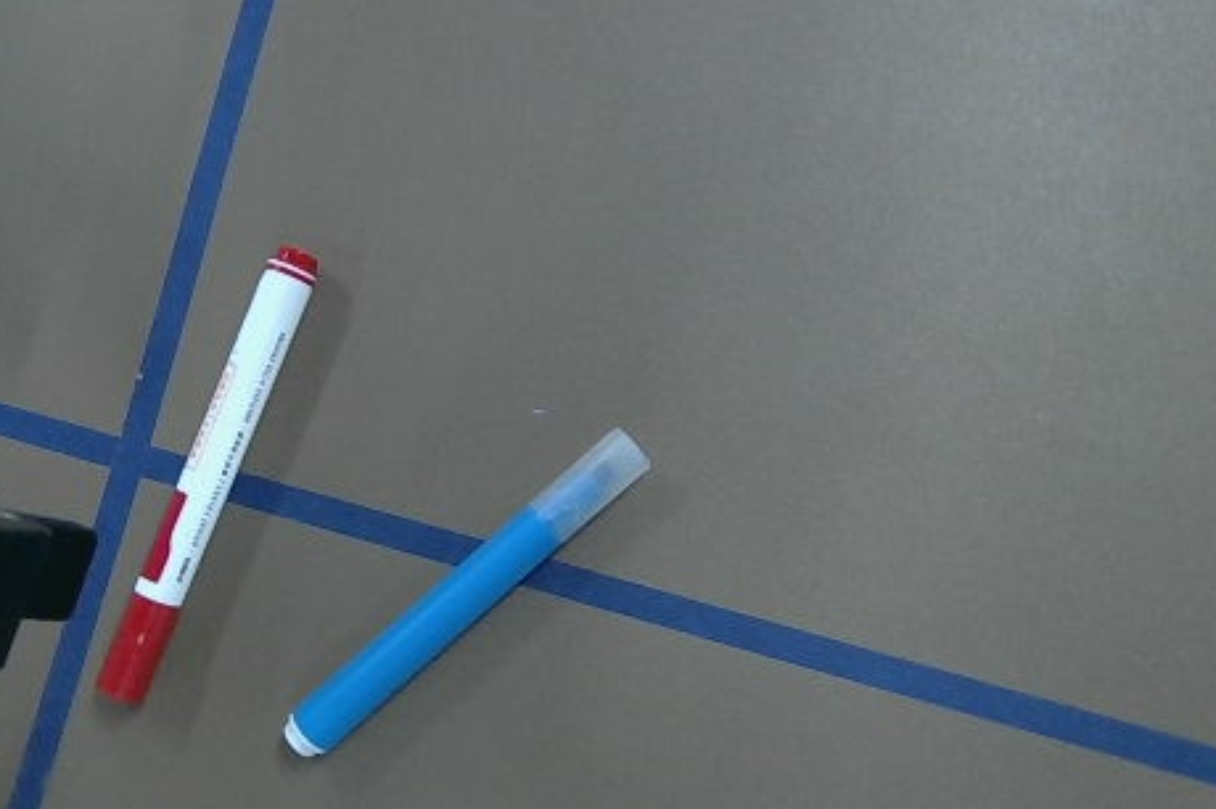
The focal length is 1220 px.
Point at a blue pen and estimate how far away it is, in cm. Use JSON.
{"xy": [611, 466], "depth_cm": 35.2}
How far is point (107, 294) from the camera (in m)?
0.39
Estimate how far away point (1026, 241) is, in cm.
35.4
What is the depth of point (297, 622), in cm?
36.9
